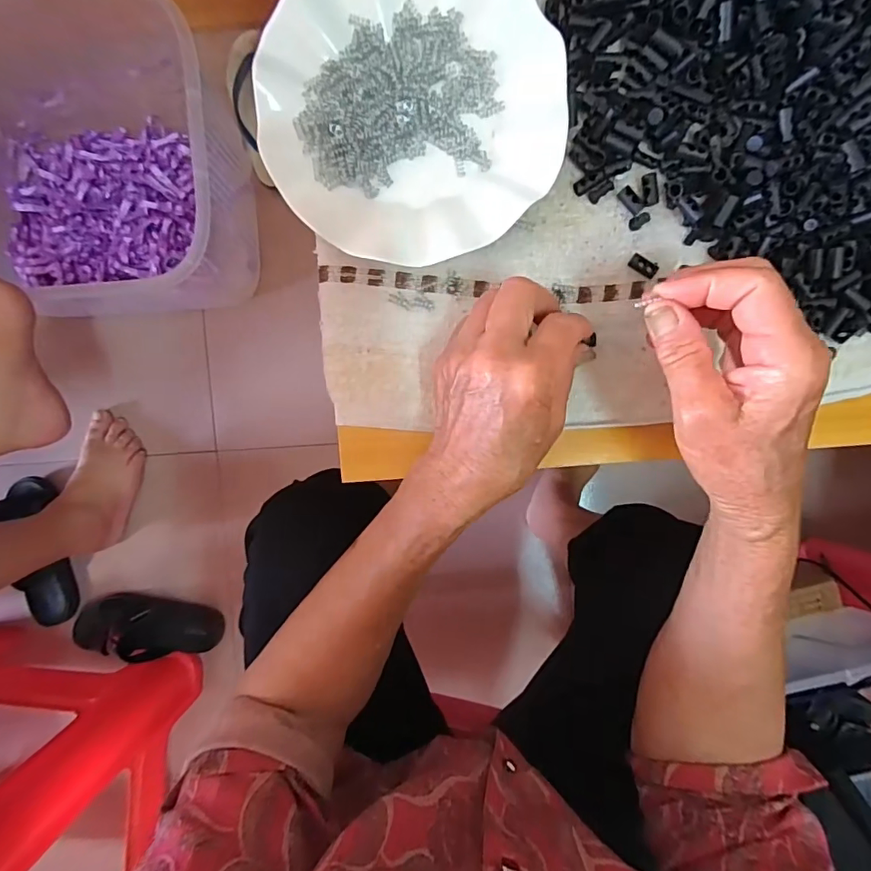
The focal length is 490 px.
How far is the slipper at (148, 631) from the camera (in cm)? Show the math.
Edges: (72, 628), (224, 628)
Real size across the line of sight ~ 26.2 cm
Size in pixels = 224 - 72 = 152 px
Distance = focal length * real size / size in pixels = 490 * 26.2 / 152 = 84.5 cm
